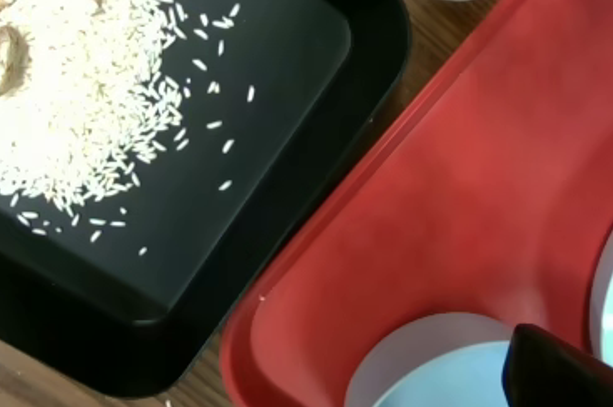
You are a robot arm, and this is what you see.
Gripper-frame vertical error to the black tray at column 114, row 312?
down 9.6 cm
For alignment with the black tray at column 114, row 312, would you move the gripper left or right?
left
